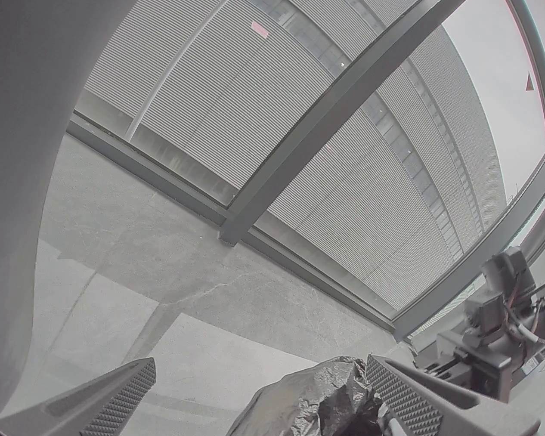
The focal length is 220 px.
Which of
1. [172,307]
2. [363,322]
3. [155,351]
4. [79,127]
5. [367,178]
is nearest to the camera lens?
[155,351]

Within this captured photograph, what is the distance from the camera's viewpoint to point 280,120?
2.499 feet

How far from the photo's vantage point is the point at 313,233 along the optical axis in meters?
0.99

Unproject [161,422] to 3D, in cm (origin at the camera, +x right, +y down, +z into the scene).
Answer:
(-15.8, 29.0, 21.1)

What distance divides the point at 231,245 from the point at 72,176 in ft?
1.81

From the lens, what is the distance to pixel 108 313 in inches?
11.53

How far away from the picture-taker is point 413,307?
1.34 meters

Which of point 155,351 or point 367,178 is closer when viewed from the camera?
point 155,351

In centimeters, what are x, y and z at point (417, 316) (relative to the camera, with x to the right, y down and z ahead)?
(103.6, 65.3, 130.2)

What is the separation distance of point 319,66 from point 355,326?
1.14m

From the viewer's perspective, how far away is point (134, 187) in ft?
2.07

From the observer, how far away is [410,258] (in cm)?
116.4

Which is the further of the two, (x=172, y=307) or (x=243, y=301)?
(x=243, y=301)

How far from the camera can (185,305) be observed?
42.8cm

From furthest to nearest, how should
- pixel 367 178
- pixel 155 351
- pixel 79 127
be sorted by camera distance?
pixel 367 178 → pixel 79 127 → pixel 155 351

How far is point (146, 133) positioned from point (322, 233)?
2.717ft

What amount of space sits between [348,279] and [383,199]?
0.48 meters

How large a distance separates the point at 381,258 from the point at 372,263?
57 millimetres

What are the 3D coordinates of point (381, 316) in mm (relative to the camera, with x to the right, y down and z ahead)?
(736, 634, 1302)

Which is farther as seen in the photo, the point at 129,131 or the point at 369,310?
the point at 369,310

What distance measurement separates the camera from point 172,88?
651 millimetres

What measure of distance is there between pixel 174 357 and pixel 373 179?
92.9cm

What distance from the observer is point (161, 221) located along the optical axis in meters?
0.60
